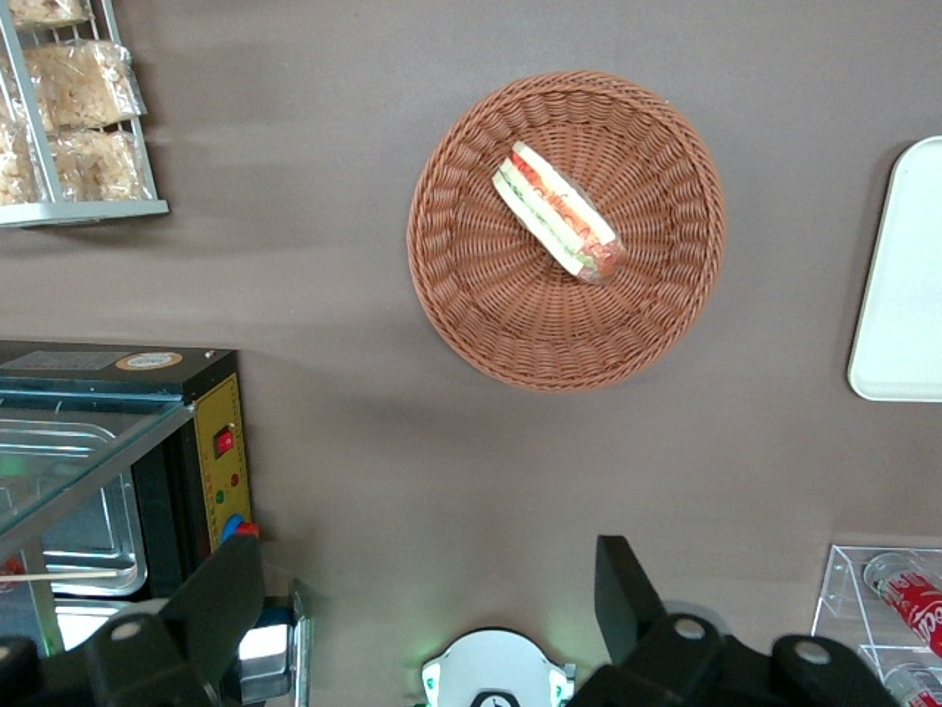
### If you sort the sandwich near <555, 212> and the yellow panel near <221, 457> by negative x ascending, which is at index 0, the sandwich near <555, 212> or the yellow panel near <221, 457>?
The sandwich

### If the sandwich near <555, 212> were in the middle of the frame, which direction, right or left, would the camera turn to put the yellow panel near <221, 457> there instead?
Left

